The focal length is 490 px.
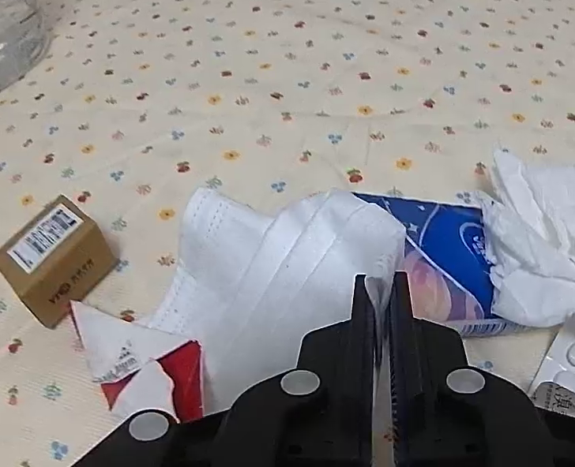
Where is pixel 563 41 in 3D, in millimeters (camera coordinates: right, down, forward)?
(206, -143, 303)

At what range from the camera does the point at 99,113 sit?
0.282 metres

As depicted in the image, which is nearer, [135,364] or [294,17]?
[135,364]

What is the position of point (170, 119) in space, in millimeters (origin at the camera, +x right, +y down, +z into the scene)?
(-69, -64, 272)

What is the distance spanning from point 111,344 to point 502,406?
146 mm

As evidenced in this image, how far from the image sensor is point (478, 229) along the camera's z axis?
0.177 meters

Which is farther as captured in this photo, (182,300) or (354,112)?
(354,112)

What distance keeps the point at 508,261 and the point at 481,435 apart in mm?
108

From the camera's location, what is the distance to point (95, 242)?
7.60 inches

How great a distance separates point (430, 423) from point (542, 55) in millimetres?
307

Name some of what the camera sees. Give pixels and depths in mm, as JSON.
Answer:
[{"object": "crumpled tissue", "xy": [558, 237], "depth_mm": 168}, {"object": "small brown box", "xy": [57, 257], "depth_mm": 179}, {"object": "blue wrapper", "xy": [448, 253], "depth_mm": 167}, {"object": "flowered tablecloth", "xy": [298, 56], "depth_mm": 305}, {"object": "white face mask", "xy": [282, 277], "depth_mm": 155}, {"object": "red-white scrap", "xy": [140, 364], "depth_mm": 168}]

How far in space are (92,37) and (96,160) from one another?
160mm

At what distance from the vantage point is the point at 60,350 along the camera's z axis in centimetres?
18.3

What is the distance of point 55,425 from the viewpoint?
0.534 ft

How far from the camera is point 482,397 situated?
7.4 centimetres

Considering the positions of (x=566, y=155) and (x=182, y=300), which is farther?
(x=566, y=155)

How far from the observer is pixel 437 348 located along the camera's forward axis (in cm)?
9.3

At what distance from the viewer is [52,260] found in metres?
0.178
